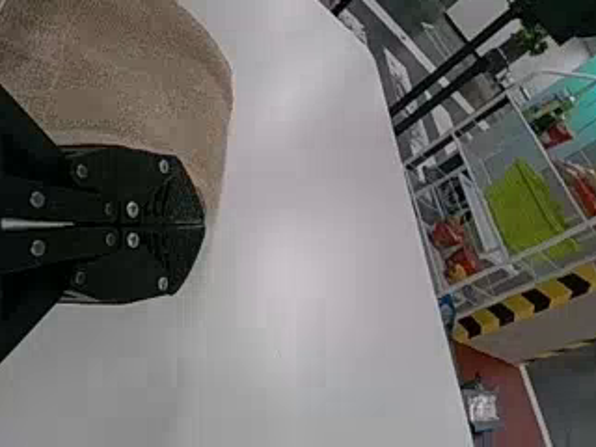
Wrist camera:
The Euclidean distance from the spot at pixel (447, 228) to the towel at (125, 75) measures 59.8 inches.
Measured from the camera, the towel at (125, 75) is 10.7 inches away.
Depth-wise, of the spot at pixel (54, 69) and the spot at pixel (334, 174), the nearer is the spot at pixel (54, 69).
The 3D distance between the spot at pixel (330, 110) and the spot at pixel (54, 69) comes to 14.6 inches.
Out of the spot at pixel (10, 408) and the spot at pixel (362, 349), the one further from the camera is the spot at pixel (362, 349).
Of the spot at pixel (330, 110) and the spot at pixel (447, 228), the more distant from the viewpoint is the spot at pixel (447, 228).
The distance from the camera to the spot at pixel (256, 278) comes out to 12.3 inches.
Straight-line distance, the spot at pixel (362, 349) to the spot at pixel (10, 408): 9.8 inches.
